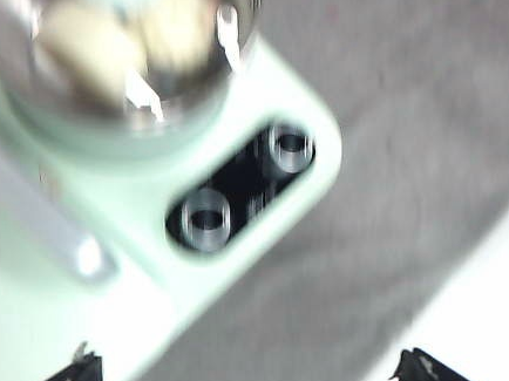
Q1. Robot, is the steamer seen at (110, 63) under 43 centimetres from your finger tips? (yes/no)
A1. Yes.

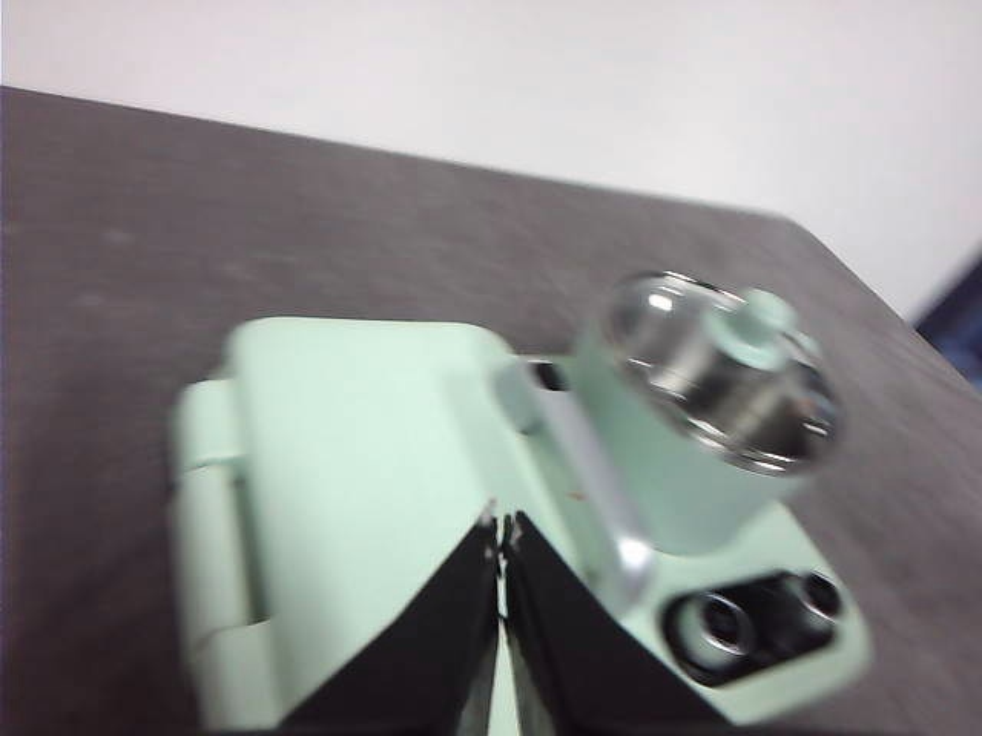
Q2. Robot, is the steamer seen at (698, 422) under 58 centimetres from your finger tips? (yes/no)
A2. Yes.

